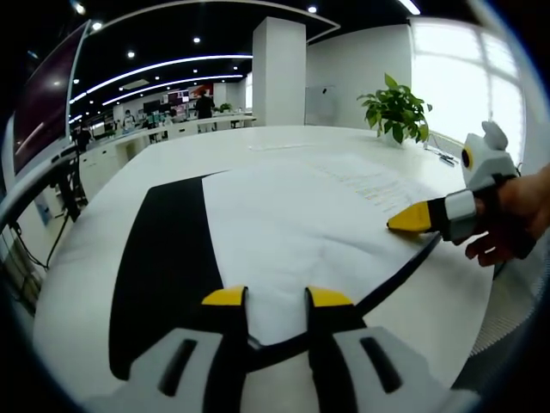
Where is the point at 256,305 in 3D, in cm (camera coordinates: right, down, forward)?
(-1.4, 6.8, 11.0)

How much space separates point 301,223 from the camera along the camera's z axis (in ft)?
0.615

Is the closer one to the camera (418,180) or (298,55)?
(418,180)

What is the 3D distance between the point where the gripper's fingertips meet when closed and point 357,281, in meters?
0.059

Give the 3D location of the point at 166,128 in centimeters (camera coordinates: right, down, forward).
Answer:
(-137.5, -96.2, 179.0)

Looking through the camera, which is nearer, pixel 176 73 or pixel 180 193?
pixel 180 193

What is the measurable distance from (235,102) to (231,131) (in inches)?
258.60

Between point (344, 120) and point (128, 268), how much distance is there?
3429 millimetres

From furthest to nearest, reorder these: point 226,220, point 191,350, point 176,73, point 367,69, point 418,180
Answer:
point 176,73 → point 367,69 → point 418,180 → point 226,220 → point 191,350

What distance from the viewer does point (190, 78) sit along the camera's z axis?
4.870 meters

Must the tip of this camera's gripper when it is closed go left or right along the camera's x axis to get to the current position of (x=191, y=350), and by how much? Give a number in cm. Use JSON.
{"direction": "left", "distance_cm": 3.5}

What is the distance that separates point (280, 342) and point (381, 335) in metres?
0.063

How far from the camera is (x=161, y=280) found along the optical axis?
0.404ft

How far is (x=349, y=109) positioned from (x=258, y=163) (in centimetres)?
307.0

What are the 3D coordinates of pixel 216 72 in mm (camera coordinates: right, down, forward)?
(-2227, -4941, 5093)

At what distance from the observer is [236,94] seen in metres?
6.016

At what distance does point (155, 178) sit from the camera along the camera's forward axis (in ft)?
1.073

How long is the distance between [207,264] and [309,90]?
396.3cm

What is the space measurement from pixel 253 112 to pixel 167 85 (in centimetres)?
493.9

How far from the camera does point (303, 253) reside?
15.2 cm

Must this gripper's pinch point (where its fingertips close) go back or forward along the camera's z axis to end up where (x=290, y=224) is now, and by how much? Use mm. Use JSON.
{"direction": "forward", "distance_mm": 71}

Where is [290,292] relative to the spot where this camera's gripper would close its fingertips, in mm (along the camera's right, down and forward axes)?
(6, 3, 3)

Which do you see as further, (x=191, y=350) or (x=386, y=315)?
(x=386, y=315)

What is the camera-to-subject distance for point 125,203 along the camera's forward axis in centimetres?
23.5

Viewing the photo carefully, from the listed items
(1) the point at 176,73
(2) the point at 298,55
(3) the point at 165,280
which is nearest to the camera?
(3) the point at 165,280

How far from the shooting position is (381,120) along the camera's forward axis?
0.704 meters

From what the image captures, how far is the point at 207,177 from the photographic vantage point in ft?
1.021
